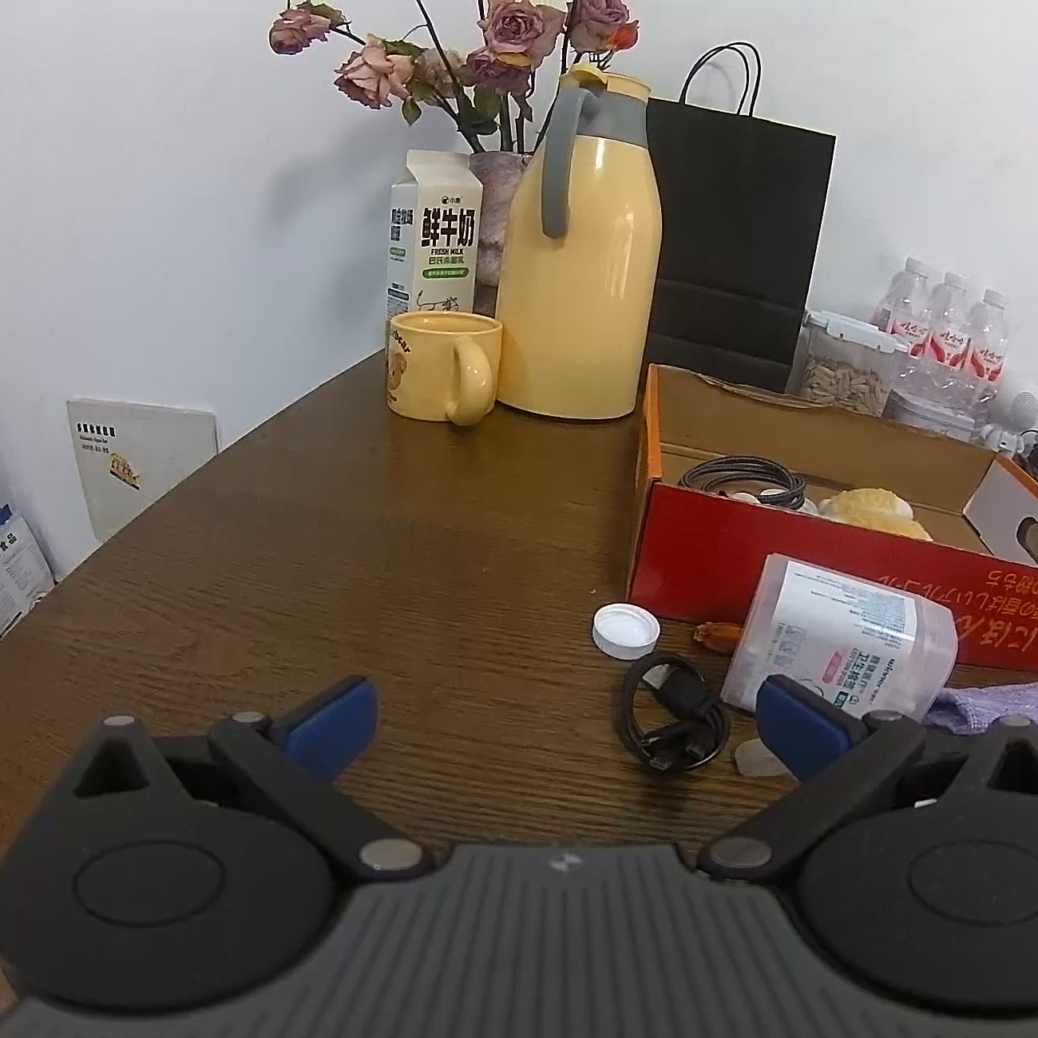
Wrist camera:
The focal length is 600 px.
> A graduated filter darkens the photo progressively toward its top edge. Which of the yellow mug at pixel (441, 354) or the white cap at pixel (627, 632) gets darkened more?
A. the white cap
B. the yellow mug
B
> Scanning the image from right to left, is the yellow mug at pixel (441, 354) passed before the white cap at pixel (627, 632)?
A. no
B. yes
A
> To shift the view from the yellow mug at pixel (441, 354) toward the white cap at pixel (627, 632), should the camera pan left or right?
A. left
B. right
B
